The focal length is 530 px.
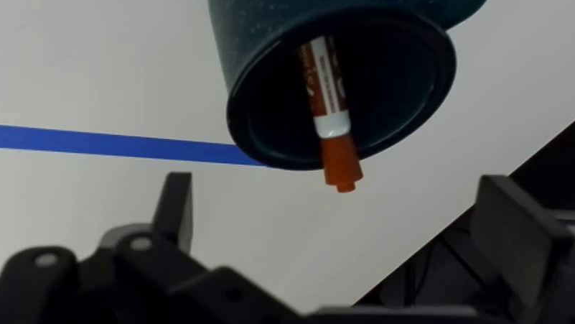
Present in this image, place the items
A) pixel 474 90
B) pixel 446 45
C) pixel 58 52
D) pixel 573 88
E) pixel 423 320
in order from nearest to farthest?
1. pixel 423 320
2. pixel 446 45
3. pixel 58 52
4. pixel 474 90
5. pixel 573 88

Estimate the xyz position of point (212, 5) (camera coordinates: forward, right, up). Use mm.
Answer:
(260, -38, 79)

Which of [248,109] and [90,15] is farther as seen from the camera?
[90,15]

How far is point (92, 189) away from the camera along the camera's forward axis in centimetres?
40.1

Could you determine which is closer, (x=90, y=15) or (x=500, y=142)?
(x=90, y=15)

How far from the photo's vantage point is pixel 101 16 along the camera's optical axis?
0.275 m

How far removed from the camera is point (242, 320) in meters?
0.086

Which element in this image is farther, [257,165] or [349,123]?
[257,165]

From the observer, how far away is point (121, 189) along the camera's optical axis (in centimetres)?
41.0

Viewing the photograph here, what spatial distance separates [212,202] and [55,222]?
0.433ft

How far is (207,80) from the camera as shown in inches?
13.27

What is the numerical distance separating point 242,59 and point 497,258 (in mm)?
117

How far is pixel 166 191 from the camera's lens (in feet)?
0.461

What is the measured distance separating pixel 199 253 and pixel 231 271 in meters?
0.445

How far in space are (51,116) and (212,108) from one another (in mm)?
106

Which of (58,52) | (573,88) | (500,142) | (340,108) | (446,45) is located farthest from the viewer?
(500,142)

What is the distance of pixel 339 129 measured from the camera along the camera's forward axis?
0.256 m

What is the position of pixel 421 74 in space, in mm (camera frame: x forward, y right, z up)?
(247, 60, 40)

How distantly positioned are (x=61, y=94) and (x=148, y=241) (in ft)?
0.770

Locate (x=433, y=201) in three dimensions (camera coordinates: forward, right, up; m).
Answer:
(0.557, 0.146, -0.039)

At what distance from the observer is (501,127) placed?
0.476 metres

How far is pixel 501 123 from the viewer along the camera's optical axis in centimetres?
46.9

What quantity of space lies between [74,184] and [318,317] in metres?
0.337
